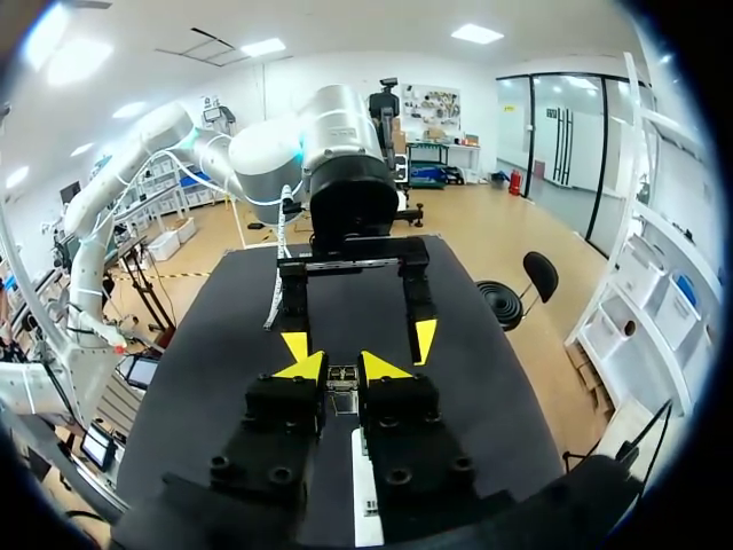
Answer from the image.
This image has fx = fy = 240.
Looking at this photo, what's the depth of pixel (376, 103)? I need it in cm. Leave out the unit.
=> 178.9
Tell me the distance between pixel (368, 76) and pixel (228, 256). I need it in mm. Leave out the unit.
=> 3539
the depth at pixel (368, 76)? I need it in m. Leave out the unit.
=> 2.755
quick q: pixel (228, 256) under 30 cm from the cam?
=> no
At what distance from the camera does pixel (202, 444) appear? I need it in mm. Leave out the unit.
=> 232
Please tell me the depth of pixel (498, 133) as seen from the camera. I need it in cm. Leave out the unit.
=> 333.0
